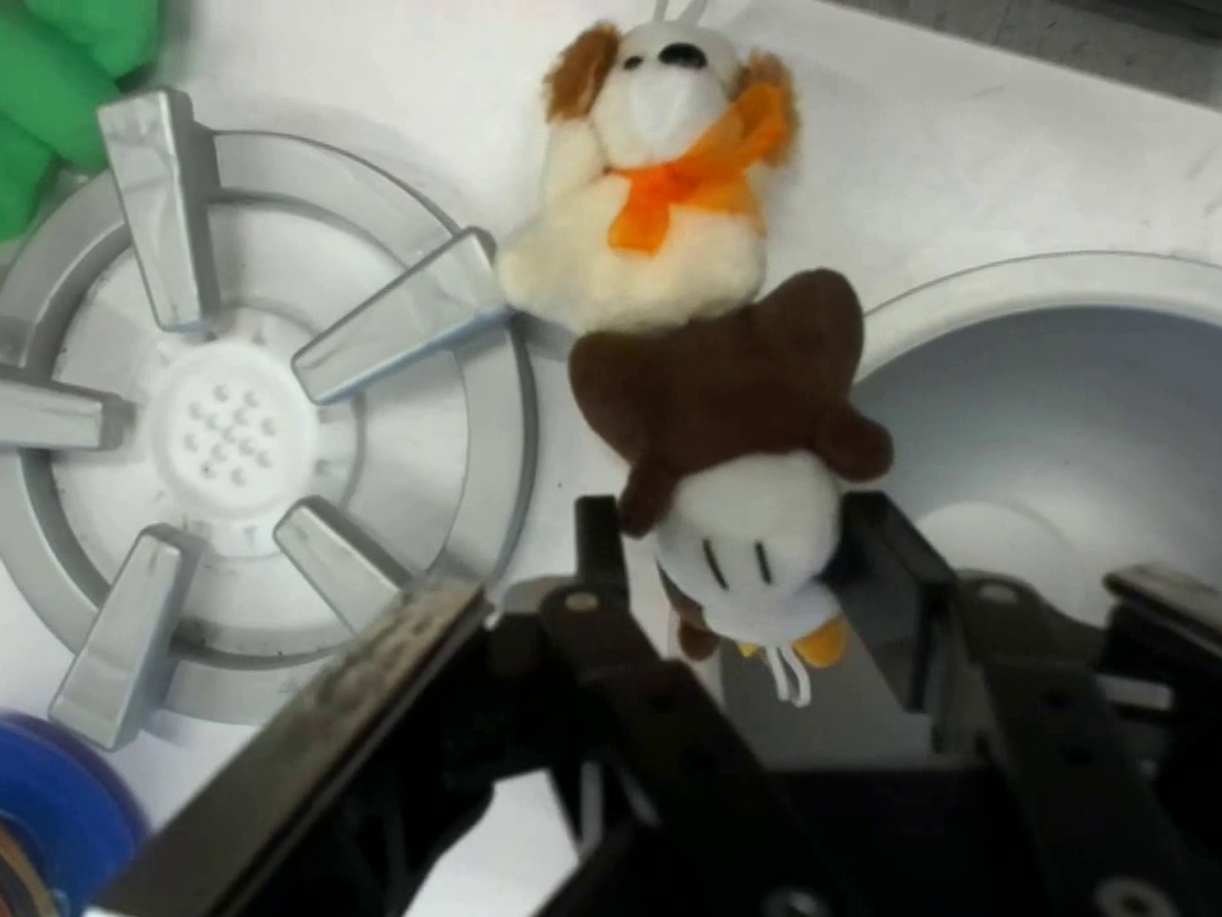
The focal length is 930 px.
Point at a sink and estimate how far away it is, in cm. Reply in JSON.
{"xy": [1137, 278], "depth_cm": 19.6}
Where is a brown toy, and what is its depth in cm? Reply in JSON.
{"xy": [723, 382], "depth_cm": 15.4}
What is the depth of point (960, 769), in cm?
9.6
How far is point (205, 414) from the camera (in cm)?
20.8
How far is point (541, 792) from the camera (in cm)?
22.3
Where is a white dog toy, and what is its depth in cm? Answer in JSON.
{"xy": [640, 261], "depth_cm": 16.4}
